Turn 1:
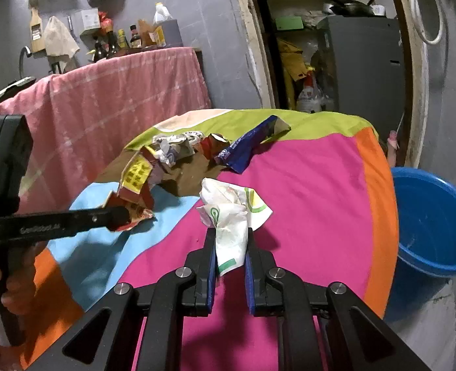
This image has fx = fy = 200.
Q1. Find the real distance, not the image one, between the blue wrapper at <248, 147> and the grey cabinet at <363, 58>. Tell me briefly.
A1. Roughly 105.8 centimeters.

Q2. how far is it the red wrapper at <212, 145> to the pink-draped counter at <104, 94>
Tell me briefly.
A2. approx 32.0 centimeters

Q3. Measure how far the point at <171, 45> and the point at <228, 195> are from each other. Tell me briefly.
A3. That's roughly 73.5 centimeters.

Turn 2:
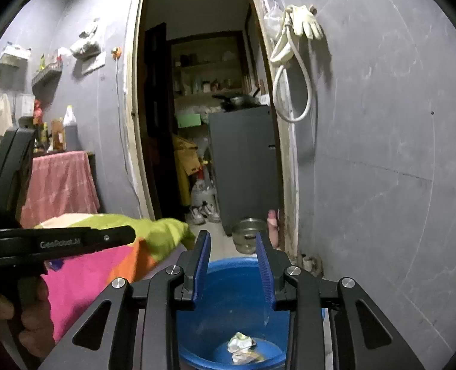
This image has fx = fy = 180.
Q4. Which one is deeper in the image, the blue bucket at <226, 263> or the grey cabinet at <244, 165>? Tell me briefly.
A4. Looks like the grey cabinet.

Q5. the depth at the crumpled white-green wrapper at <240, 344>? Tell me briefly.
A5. The camera is 33.3 centimeters from the crumpled white-green wrapper at <240, 344>.

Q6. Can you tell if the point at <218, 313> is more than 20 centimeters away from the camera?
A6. yes

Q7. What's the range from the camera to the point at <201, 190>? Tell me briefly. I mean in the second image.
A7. Depth: 169.7 centimeters.

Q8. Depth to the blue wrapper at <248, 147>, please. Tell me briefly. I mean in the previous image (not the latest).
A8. The depth is 25.4 centimeters.

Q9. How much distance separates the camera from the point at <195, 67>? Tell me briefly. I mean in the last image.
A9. Roughly 180.9 centimeters.

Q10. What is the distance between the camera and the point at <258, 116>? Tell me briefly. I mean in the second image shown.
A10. About 111.0 centimeters from the camera.

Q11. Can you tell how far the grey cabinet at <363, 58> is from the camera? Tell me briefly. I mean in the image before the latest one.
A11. Its depth is about 73.5 centimeters.

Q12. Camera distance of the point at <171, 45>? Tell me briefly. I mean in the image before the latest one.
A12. 58.8 centimeters.

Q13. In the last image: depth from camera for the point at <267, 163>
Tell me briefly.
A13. About 117.0 centimeters from the camera.

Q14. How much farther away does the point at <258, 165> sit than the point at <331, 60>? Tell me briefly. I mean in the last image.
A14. 70.4 centimeters, approximately.

